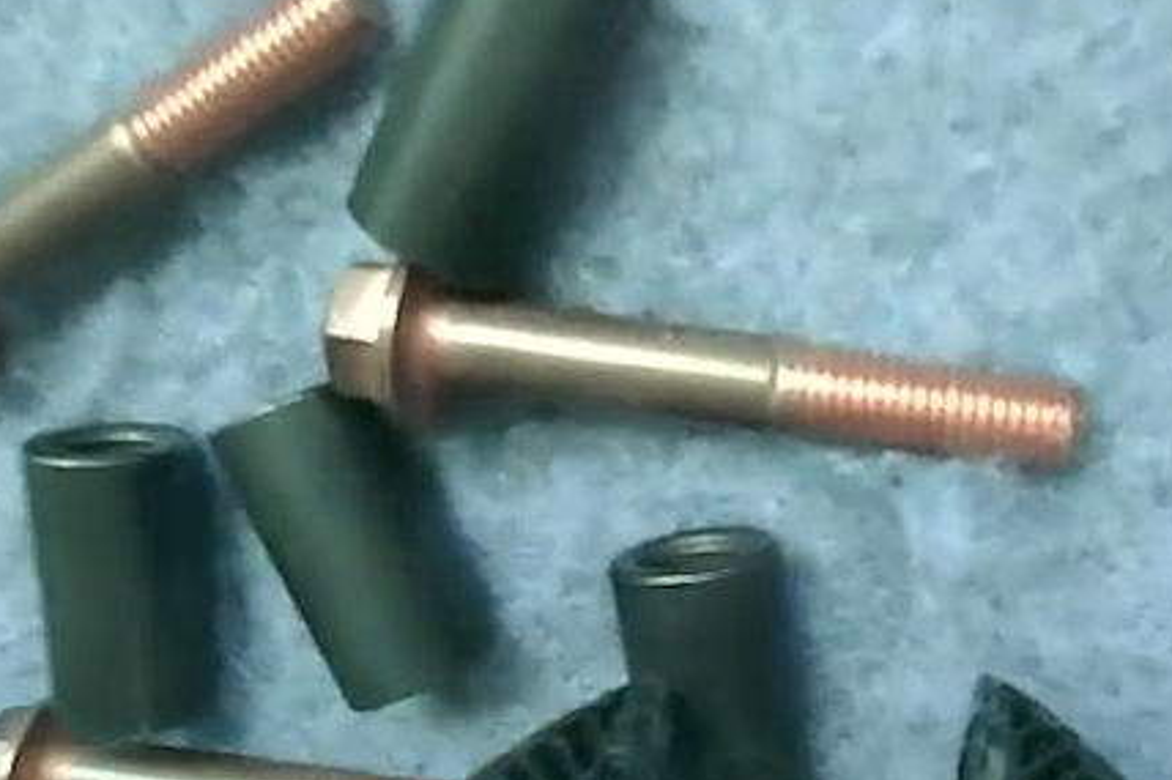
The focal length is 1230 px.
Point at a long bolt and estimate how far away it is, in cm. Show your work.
Position in the image: (705, 370)
Edges: (327, 332), (1073, 457)
Size in the image = sqrt((1073 - 327)^2 + (457 - 332)^2) = 756 px
Physical size ≈ 7.4 cm
Distance = focal length * physical size / size in the image = 1230 * 7.4 / 756 = 12.0 cm
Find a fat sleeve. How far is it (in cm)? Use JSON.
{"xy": [499, 83], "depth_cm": 11.3}
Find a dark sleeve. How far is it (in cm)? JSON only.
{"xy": [716, 704], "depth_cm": 12.5}
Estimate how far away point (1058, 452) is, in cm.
11.8
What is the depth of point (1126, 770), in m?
0.130
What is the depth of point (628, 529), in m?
0.137
